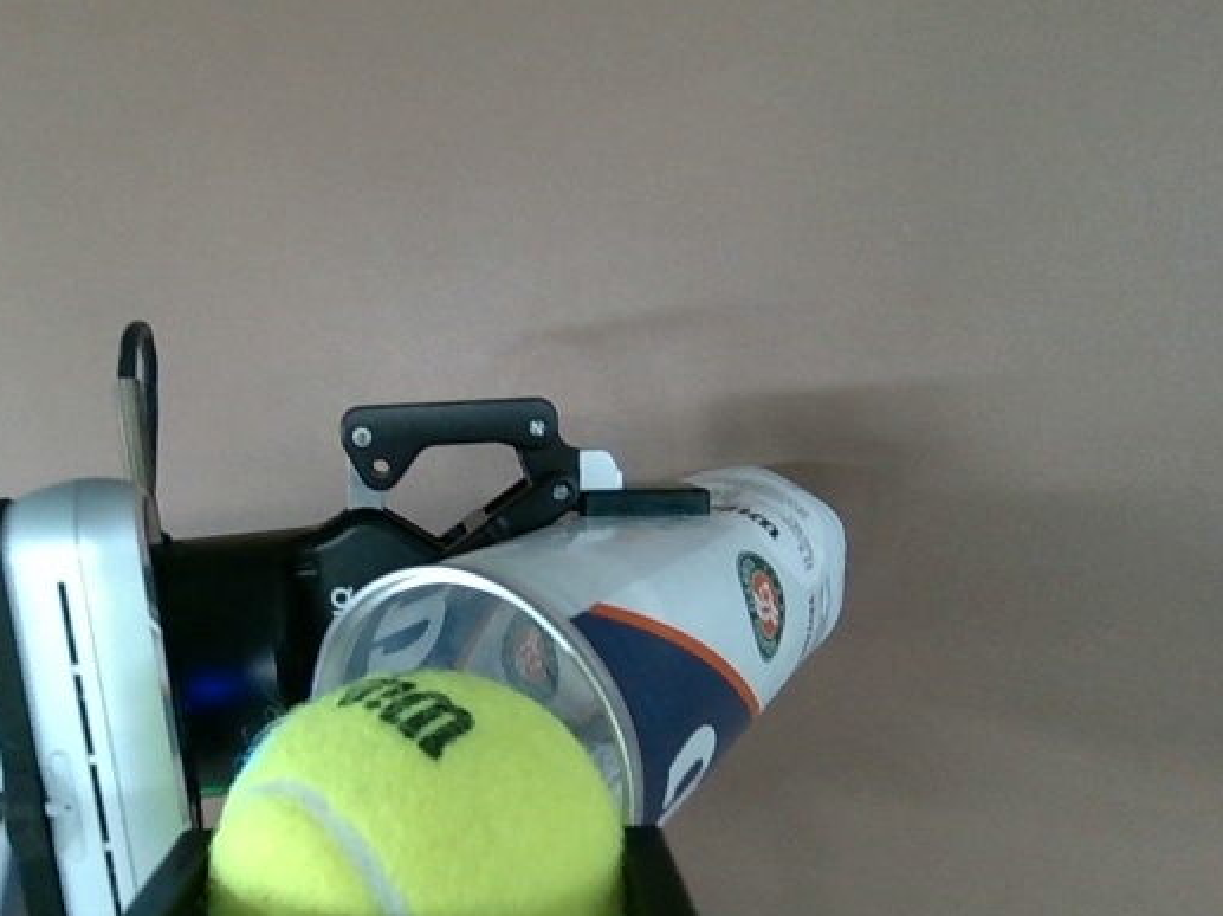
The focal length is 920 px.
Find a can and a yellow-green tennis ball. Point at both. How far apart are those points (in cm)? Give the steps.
Can: at (656, 630), depth ≈ 19.5 cm
Yellow-green tennis ball: at (415, 886), depth ≈ 11.7 cm
Offset across the image ≈ 5.2 cm
Depth offset = 19.5 - 11.7 = 7.8 cm
Straight-line distance = √(offset across the image² + depth offset²) = √(5.2² + 7.8²) = 9.4 cm
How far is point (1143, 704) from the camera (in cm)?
28.9
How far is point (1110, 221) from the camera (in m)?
0.274
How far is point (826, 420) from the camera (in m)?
0.328
